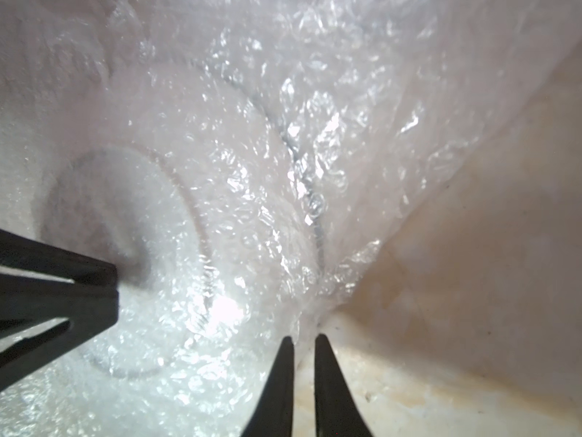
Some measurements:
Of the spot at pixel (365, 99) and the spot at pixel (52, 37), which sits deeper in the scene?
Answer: the spot at pixel (52, 37)
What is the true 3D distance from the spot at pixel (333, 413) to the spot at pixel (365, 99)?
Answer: 10.0 cm
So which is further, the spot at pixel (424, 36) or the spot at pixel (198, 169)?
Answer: the spot at pixel (198, 169)
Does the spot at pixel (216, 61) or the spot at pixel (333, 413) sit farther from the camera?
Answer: the spot at pixel (216, 61)
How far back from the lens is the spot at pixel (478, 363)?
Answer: 10.1 cm
